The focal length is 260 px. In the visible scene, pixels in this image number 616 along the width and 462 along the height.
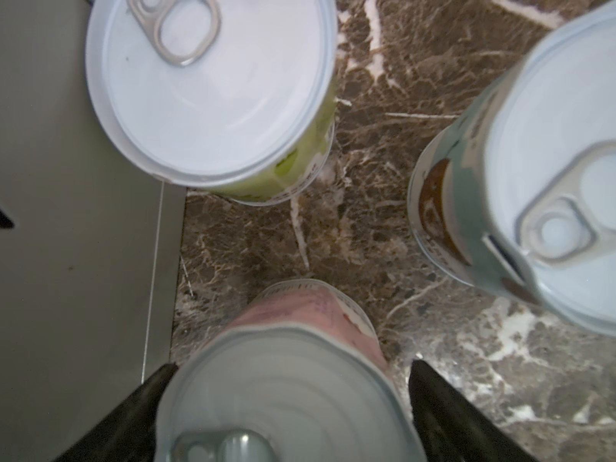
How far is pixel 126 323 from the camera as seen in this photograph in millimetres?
106

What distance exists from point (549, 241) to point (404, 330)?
2.98 inches

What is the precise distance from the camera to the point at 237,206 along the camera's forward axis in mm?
134

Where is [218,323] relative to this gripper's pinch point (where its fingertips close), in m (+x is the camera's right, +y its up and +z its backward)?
(-0.041, 0.004, -0.040)

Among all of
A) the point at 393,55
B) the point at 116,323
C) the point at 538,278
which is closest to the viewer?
the point at 538,278

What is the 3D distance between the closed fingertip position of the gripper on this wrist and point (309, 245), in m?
0.06

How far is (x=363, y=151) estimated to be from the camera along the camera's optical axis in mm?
127

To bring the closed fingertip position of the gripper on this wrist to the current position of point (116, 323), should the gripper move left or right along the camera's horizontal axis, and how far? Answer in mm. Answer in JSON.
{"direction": "left", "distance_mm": 71}

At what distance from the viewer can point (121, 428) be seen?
0.06m

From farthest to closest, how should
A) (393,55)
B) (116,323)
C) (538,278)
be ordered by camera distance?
1. (393,55)
2. (116,323)
3. (538,278)

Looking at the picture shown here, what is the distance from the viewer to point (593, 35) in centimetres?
6.1

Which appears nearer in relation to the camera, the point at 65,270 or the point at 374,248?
the point at 65,270

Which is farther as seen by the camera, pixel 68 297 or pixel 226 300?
pixel 226 300

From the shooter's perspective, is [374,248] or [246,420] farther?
[374,248]

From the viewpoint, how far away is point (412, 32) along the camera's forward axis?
125mm

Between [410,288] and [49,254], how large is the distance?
137 mm

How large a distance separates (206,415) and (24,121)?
85 millimetres

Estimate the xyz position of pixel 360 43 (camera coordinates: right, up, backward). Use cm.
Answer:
(2.5, 8.6, -12.7)

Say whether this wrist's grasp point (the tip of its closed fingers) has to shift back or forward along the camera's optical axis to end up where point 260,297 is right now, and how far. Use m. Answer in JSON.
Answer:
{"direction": "forward", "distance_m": 0.037}

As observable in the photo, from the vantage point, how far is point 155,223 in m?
0.12

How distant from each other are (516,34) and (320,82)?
11.3 centimetres

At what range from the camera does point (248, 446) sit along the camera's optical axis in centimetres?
6.4

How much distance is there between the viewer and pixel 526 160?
63 millimetres

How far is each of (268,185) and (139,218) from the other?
61 mm

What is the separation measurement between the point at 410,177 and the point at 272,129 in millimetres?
78

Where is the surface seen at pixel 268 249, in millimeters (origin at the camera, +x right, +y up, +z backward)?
(-20, -9, -132)

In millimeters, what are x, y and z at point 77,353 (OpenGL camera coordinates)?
(-79, -39, -85)
